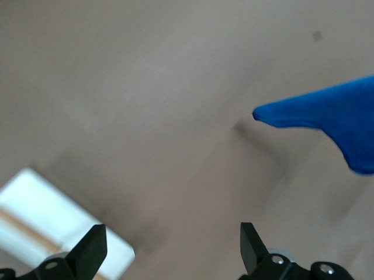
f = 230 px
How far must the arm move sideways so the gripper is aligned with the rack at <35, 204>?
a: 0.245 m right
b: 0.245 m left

b

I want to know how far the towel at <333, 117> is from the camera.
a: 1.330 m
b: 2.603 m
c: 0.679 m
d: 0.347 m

d

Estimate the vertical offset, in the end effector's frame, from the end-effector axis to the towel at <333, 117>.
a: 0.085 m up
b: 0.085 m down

a

